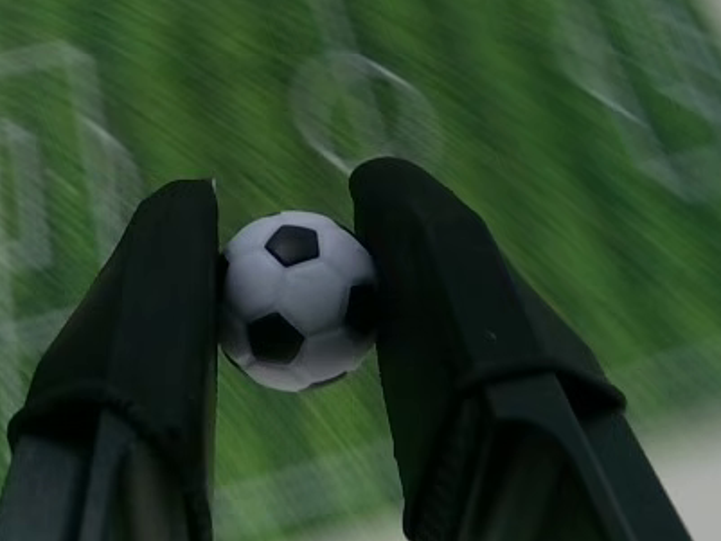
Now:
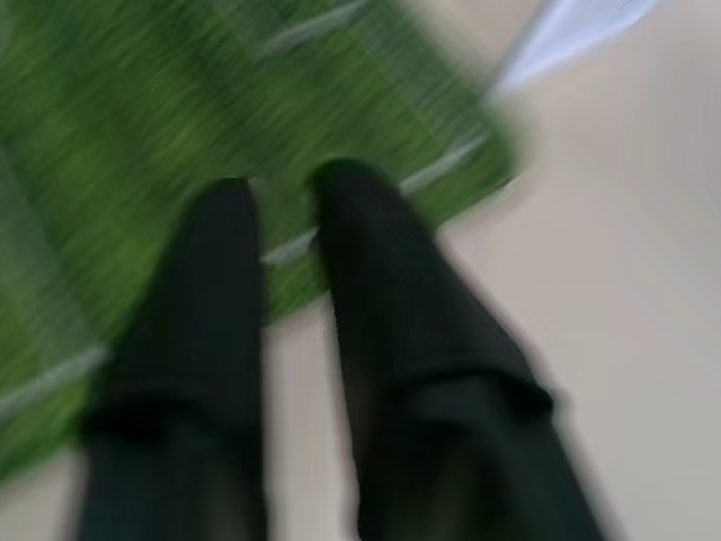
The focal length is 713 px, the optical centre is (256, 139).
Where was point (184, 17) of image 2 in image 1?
[585, 137]
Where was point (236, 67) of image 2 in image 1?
[628, 197]
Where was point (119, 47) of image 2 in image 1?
[526, 156]
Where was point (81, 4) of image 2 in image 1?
[496, 107]
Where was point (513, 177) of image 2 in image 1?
out of view
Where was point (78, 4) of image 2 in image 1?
[493, 106]
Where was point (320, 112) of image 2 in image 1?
[702, 259]
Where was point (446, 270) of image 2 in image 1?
on the gripper
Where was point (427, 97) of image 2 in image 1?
out of view
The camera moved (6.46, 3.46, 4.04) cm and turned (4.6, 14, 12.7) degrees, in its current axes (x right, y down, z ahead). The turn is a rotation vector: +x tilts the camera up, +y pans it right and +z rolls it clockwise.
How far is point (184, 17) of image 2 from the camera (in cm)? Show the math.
Same point in image 1: (585, 137)
Lens distortion: small
Corrected for the turn = (585, 137) rotated by (-4.6, -14, -12.7) degrees = (391, 144)
Parallax in x = 391 - 184 = 207 px
Pixels from centre = 391 - 256 = 135 px
Depth = (focal length * move right - pixels from centre * move ahead) / parallax = (713 * 6.46 - 135 * 4.04) / 207 = (4605.98 - 545.4) / 207 = 4060.58 / 207 = 19.6 cm
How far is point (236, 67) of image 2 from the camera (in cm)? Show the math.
Same point in image 1: (628, 197)
Lens distortion: small
Corrected for the turn = (628, 197) rotated by (-4.6, -14, -12.7) degrees = (440, 189)
Parallax in x = 440 - 236 = 204 px
Pixels from centre = 440 - 256 = 184 px
Depth = (focal length * move right - pixels from centre * move ahead) / parallax = (713 * 6.46 - 184 * 4.04) / 204 = (4605.98 - 743.36) / 204 = 3862.62 / 204 = 18.9 cm
